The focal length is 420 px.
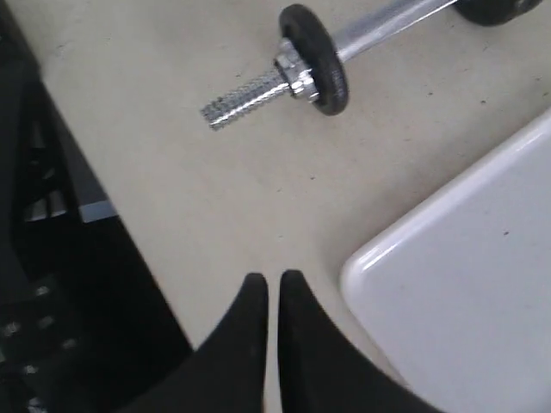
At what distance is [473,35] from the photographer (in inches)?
15.07

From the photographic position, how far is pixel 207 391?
6.4 cm

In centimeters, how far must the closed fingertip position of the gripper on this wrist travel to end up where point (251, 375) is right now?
5.1

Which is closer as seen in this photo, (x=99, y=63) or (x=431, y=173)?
(x=431, y=173)

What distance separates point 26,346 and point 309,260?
0.28 m

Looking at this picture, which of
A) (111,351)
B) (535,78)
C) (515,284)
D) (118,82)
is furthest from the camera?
(118,82)

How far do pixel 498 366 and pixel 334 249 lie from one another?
0.15m

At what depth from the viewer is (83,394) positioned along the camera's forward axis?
389 millimetres

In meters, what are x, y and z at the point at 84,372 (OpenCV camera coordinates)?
(-0.174, 0.170, 0.393)

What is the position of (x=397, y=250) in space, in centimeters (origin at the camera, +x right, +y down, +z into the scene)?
(10.5, 5.3, 36.1)

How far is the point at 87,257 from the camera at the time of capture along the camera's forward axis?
42.9cm

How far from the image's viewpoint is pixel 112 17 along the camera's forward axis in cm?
45.1

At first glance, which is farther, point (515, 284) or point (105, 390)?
point (105, 390)

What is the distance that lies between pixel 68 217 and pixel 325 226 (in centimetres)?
26.9

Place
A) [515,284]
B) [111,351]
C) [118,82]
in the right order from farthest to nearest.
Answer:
[118,82]
[111,351]
[515,284]

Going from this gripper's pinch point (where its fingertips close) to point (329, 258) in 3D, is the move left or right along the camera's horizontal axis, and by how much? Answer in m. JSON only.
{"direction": "right", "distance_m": 0.049}

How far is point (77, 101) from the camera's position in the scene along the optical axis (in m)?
0.44

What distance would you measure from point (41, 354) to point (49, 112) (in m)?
0.24

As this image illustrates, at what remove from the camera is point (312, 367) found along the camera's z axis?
72mm

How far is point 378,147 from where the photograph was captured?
381mm

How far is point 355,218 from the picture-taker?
1.228 feet

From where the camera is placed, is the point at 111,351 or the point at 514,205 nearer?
the point at 514,205

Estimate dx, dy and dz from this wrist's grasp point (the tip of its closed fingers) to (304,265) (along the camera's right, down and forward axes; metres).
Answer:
(0.027, 0.037, 0.256)

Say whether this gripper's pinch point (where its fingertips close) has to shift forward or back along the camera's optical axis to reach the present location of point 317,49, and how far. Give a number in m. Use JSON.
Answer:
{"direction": "forward", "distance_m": 0.195}

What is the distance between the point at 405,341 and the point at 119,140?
32.4cm

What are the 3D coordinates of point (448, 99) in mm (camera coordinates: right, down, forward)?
(154, -79, 378)
